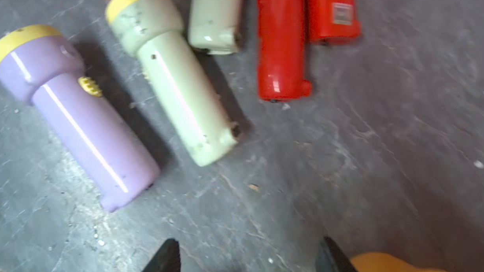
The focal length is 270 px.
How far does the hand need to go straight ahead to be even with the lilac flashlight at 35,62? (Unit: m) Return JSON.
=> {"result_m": 0.09}
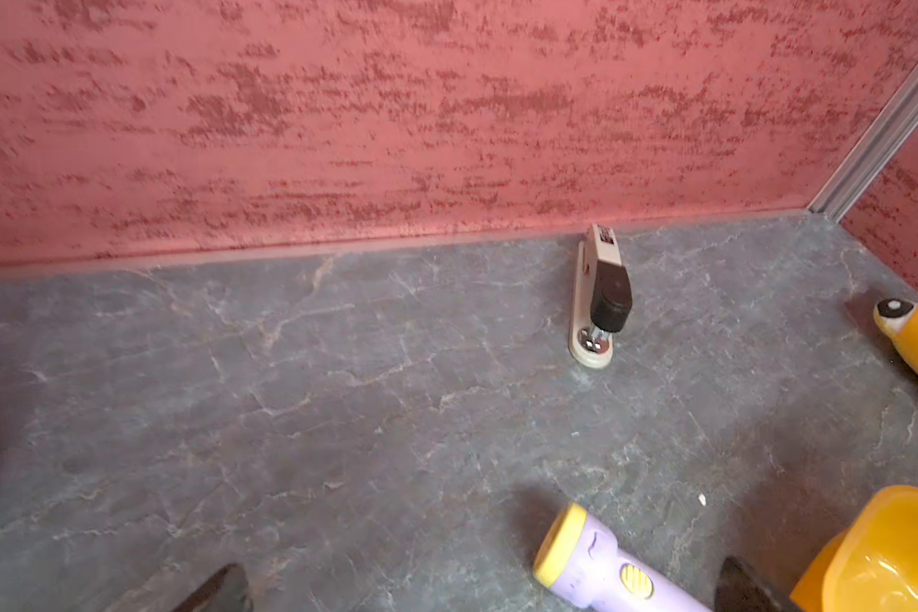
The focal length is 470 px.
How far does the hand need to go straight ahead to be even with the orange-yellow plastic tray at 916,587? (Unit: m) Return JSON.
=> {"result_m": 0.14}
